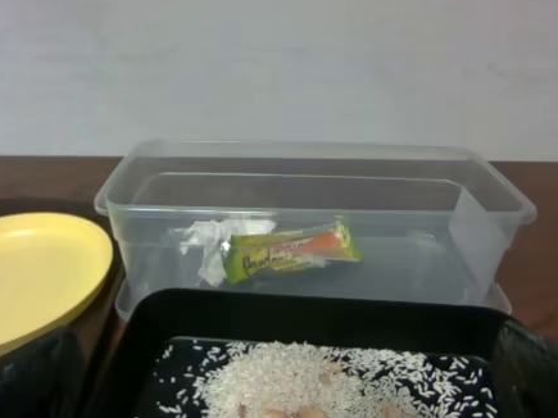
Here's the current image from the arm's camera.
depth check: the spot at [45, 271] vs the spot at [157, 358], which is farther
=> The spot at [45, 271]
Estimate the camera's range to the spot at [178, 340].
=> 313 mm
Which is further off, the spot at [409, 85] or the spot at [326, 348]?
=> The spot at [409, 85]
